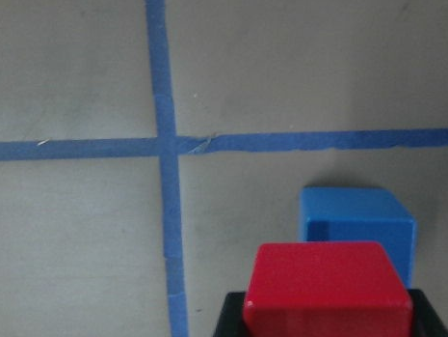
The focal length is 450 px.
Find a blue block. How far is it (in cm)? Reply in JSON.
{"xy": [358, 219], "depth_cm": 19.5}
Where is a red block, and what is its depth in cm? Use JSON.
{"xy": [327, 307], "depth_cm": 13.7}
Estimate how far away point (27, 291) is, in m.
0.248
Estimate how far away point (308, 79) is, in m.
0.230
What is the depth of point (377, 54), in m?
0.228
